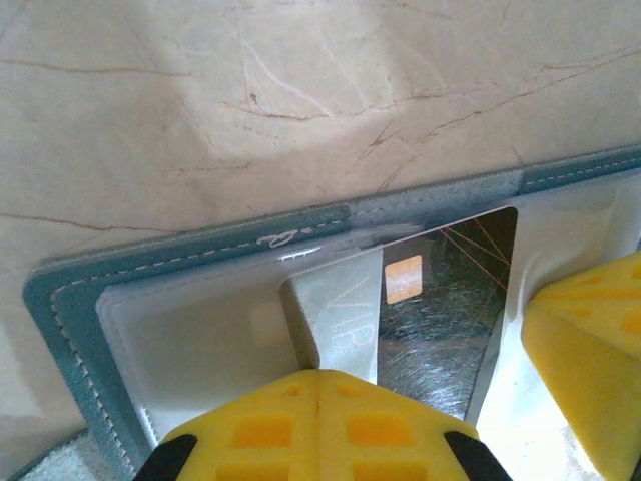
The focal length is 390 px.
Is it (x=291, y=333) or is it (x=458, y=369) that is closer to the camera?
(x=291, y=333)

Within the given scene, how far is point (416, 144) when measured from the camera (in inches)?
3.08

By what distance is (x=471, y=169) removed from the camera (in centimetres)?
8.6

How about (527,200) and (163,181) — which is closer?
(163,181)

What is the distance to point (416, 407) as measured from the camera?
0.071 metres

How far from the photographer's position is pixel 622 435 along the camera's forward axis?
80mm

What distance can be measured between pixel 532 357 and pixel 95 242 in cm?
11.2

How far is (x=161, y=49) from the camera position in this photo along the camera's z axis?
0.184ft

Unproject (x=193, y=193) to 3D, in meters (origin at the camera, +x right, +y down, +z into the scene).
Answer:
(-0.021, -0.008, 0.068)

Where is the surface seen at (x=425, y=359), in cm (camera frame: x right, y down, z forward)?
(2.9, 3.1, 10.4)

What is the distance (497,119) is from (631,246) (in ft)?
0.235

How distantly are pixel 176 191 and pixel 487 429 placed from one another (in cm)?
13.1

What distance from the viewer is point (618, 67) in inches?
3.39

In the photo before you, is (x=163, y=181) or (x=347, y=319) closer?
(x=163, y=181)

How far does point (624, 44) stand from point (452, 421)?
86mm

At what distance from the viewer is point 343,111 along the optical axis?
0.070m

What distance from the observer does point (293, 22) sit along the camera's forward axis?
6.0cm

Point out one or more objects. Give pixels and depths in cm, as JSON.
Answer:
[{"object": "credit card", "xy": [441, 301], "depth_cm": 9.6}]
